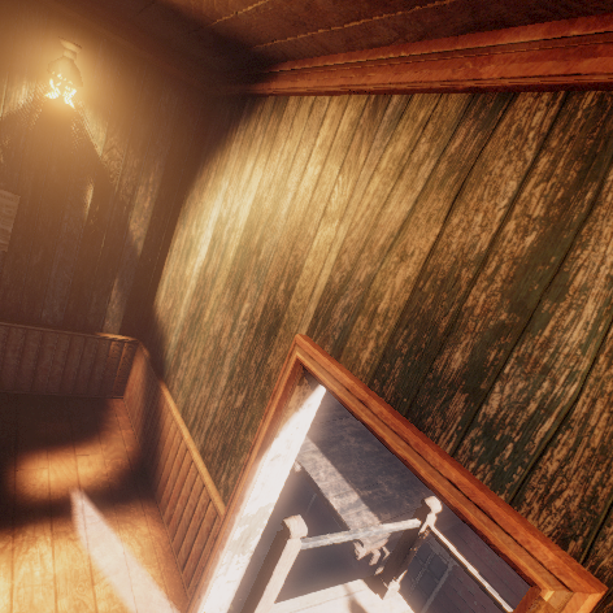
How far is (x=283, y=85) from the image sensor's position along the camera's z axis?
323cm

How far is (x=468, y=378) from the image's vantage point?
1.66 meters

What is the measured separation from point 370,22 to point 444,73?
1.64ft

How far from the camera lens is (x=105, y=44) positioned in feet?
13.3

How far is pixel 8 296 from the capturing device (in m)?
4.32

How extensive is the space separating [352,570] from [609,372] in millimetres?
9671

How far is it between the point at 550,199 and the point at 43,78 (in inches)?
169

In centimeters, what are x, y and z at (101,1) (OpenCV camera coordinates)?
(-171, -252, 374)

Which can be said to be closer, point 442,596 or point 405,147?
point 405,147

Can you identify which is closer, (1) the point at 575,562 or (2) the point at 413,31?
(1) the point at 575,562

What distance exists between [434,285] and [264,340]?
55.5 inches

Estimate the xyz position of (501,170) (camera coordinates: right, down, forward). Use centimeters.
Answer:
(80, -54, 175)

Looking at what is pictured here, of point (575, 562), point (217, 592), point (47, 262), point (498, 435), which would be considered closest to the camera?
point (575, 562)

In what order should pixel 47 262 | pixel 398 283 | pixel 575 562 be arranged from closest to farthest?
pixel 575 562, pixel 398 283, pixel 47 262

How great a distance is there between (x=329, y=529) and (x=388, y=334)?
9.45m

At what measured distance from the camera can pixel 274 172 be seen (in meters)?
3.28

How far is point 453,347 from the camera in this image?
1.74 m

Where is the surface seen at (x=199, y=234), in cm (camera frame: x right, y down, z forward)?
(-109, -71, 430)

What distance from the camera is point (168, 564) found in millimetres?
3261

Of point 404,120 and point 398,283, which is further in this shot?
point 404,120

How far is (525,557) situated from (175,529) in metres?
3.02

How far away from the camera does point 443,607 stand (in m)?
7.20

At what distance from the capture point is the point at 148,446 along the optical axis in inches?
168
